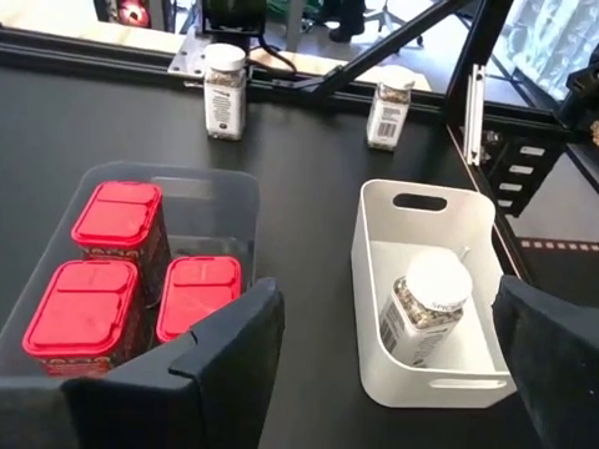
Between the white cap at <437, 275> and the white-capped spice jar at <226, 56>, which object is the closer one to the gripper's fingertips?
The white cap.

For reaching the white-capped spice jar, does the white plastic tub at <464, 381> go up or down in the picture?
Up.

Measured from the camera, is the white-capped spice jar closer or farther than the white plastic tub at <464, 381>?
Farther.

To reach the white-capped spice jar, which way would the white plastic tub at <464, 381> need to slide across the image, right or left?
Left.

